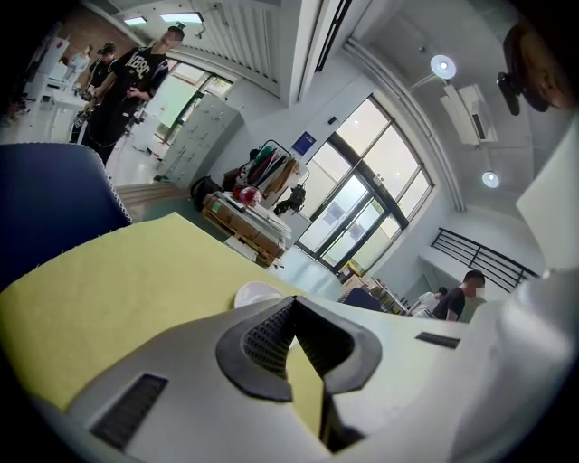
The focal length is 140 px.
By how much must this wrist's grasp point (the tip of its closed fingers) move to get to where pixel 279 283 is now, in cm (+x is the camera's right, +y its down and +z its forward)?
(-4.3, 9.9, 26.6)

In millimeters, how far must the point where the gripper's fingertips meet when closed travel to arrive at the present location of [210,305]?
173

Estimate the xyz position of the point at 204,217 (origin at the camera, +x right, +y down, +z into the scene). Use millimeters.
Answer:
(-1179, -173, 1668)

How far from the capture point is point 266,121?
7.690 ft

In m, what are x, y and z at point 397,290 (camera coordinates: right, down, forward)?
(3.723, 2.126, 3.876)

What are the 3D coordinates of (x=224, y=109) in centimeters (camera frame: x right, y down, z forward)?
(-119.8, -217.6, 185.2)

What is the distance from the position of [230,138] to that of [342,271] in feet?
13.996

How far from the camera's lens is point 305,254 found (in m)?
3.429

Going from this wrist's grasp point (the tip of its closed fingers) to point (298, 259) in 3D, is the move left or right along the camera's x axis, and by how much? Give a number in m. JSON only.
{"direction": "right", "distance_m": 0.135}

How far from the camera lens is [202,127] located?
1.902 metres

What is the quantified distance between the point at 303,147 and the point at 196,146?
6.797 ft

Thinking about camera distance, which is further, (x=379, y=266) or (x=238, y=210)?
(x=379, y=266)

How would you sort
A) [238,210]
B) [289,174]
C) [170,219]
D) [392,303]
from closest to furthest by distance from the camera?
[170,219] < [238,210] < [289,174] < [392,303]

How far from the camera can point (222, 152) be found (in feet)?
8.067

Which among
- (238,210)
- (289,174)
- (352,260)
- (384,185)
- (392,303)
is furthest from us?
(352,260)

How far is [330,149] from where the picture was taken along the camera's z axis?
2879 millimetres

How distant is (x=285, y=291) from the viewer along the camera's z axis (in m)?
0.363

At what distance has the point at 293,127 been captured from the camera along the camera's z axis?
2.413 metres

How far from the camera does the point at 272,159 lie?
217.3 centimetres

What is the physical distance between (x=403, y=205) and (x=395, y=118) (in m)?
2.510

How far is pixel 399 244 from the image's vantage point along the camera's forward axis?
340.8 cm

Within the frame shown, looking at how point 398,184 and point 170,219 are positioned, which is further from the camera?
point 398,184

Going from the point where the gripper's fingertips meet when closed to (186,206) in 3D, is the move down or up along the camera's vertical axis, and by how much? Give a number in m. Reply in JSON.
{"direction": "up", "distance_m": 0.381}

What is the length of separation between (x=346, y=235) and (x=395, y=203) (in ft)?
5.723

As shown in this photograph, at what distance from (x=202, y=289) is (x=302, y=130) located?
3132 mm

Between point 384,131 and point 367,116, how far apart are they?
618 mm

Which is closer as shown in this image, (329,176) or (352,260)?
(329,176)
